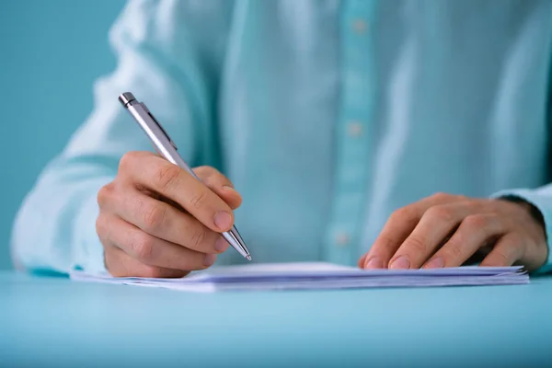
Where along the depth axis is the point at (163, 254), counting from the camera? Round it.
66 cm.
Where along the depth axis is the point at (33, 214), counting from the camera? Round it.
89 cm.
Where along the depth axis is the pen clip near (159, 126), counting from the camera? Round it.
67 cm.
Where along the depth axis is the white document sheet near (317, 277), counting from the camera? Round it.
56 cm.
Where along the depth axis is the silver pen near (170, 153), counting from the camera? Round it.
67 cm.
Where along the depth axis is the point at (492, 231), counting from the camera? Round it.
69 cm.
